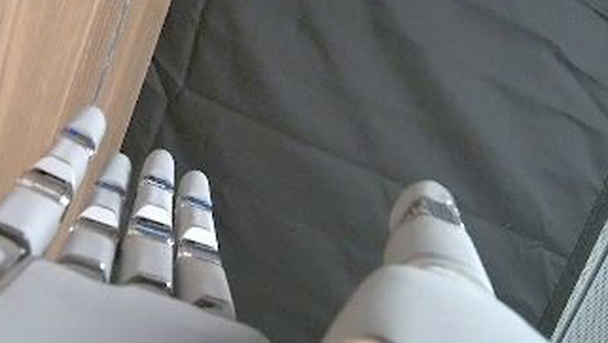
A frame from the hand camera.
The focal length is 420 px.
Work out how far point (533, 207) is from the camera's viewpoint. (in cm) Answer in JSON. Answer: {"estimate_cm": 83.2}
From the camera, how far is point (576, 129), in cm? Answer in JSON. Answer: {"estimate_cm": 83.9}
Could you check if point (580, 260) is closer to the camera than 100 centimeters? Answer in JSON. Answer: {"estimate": true}
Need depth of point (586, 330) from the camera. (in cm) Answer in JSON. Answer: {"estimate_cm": 156.3}
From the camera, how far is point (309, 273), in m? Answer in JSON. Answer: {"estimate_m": 0.736}
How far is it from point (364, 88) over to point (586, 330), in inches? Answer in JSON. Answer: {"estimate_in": 50.0}
